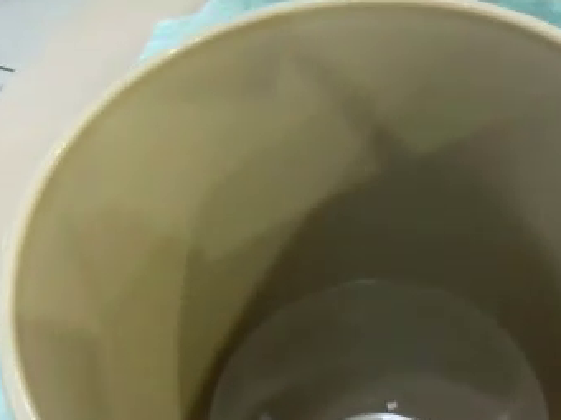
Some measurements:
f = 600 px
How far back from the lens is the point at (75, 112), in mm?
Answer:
360 millimetres, roughly.
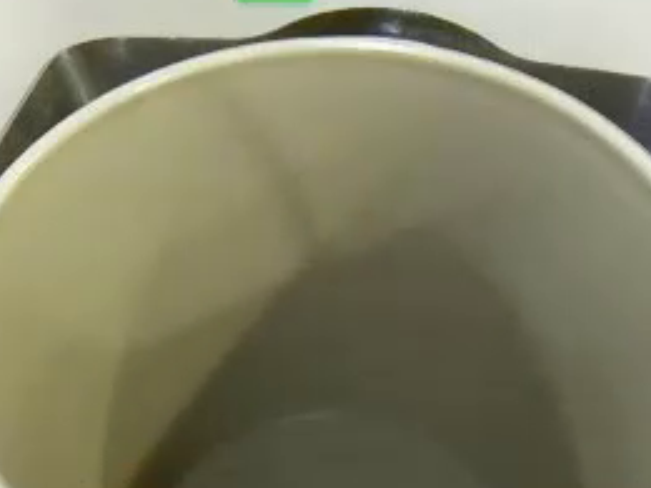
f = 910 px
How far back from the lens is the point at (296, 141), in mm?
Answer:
128 millimetres, roughly.
